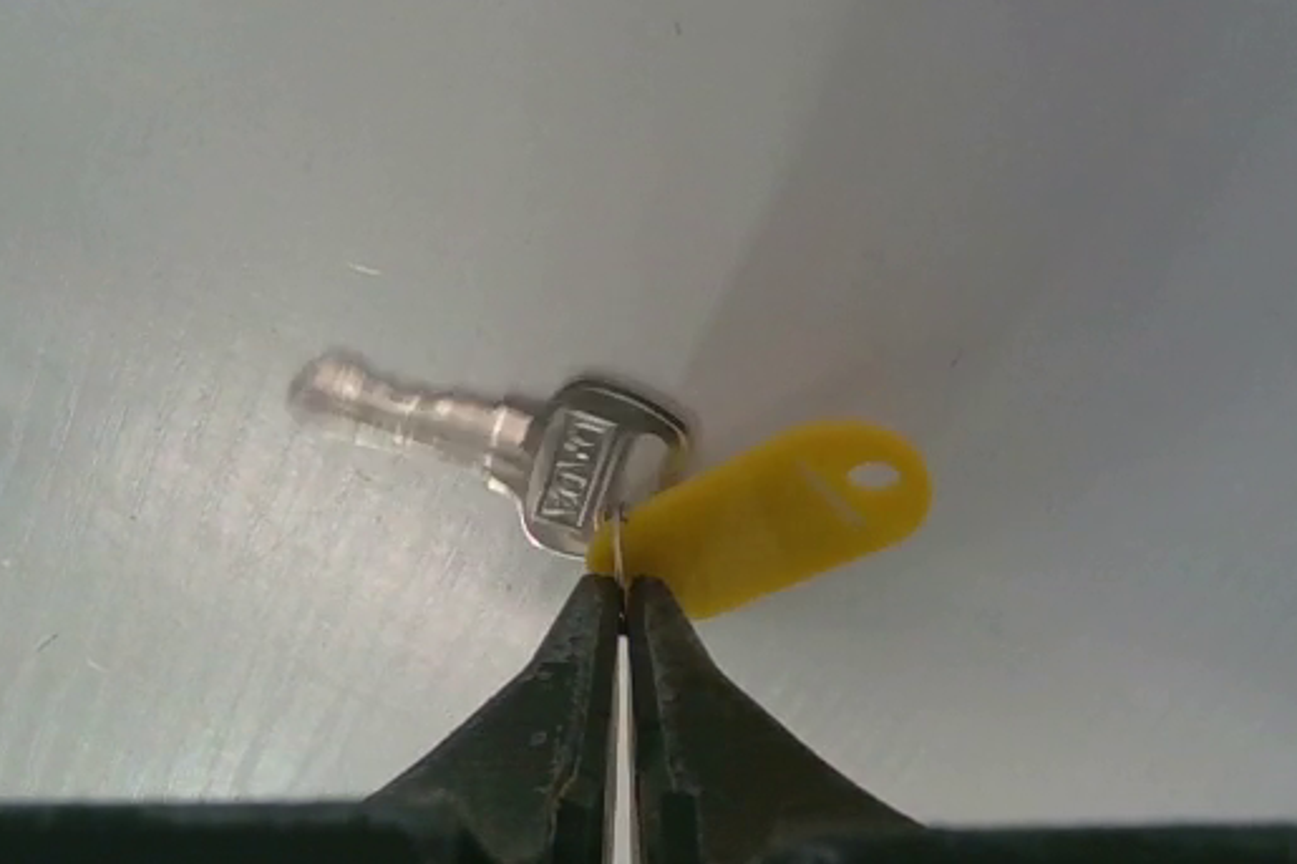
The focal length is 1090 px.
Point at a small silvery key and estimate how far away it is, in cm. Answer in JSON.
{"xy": [575, 452], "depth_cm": 14.6}
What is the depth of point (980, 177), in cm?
13.2
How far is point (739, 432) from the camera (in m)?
0.144
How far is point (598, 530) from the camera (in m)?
0.148
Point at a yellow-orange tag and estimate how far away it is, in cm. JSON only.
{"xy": [807, 502], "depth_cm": 14.3}
